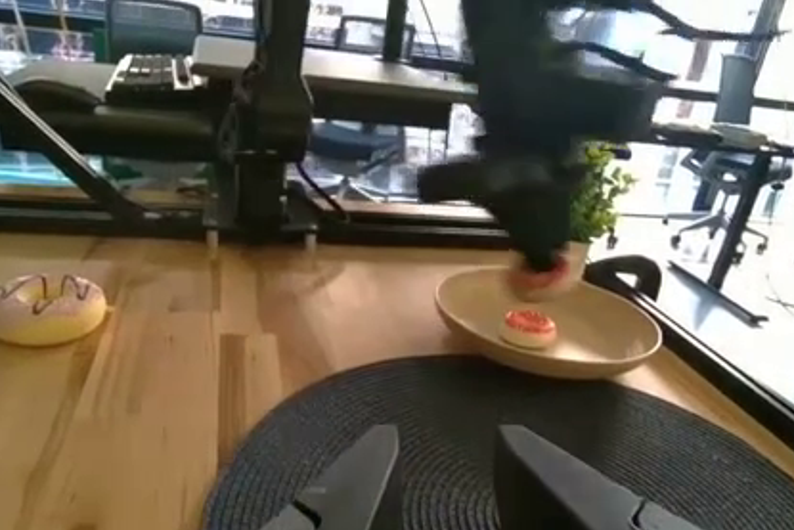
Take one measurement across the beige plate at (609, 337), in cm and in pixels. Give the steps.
Actual span ≈ 18.5 cm
Edge pixels: (439, 306), (659, 347)
Span in pixels = √((659 − 439)² + (347 − 306)²) = 224 px
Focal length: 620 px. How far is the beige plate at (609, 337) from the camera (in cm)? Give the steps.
Depth = focal length × actual span ÷ span in pixels = 620 × 18.5 ÷ 224 = 51.2 cm
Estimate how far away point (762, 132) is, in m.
2.84
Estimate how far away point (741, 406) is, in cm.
50.1
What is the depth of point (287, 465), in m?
0.37
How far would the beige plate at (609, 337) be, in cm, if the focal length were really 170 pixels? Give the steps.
Depth = focal length × actual span ÷ span in pixels = 170 × 18.5 ÷ 224 = 14.0 cm
